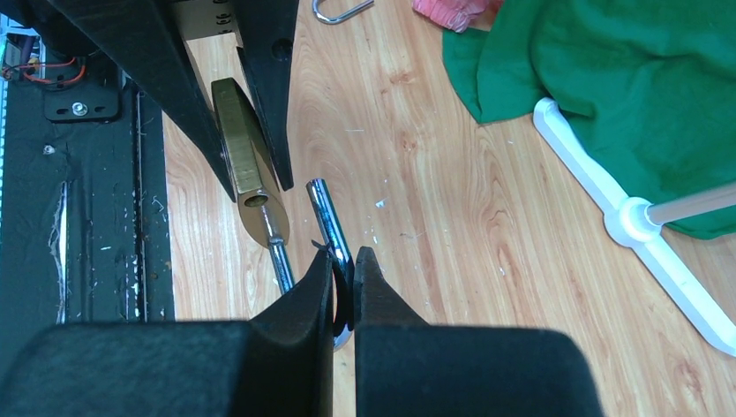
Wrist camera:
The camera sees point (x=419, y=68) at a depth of 48.7 centimetres.
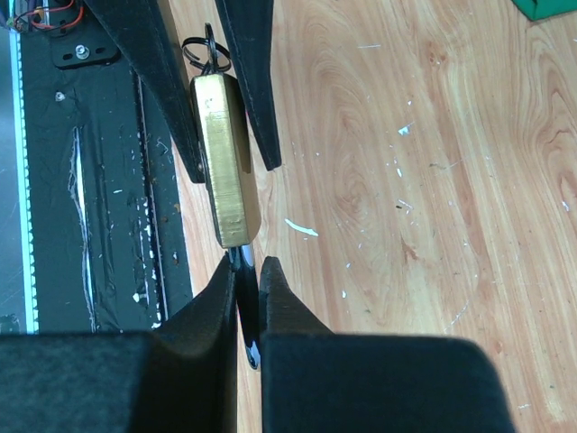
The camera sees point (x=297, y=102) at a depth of 38.2 centimetres.
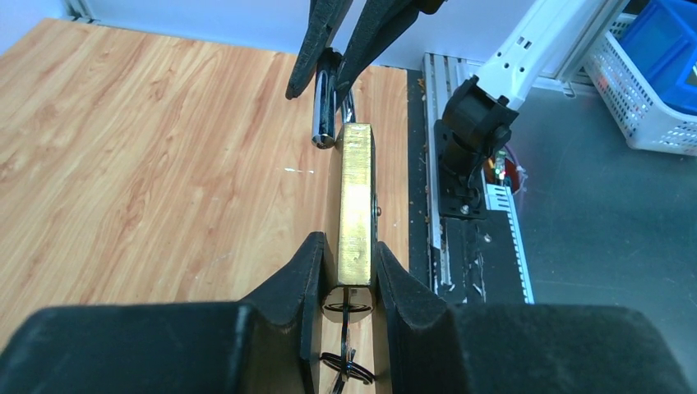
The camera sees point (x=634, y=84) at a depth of 61.3 centimetres.
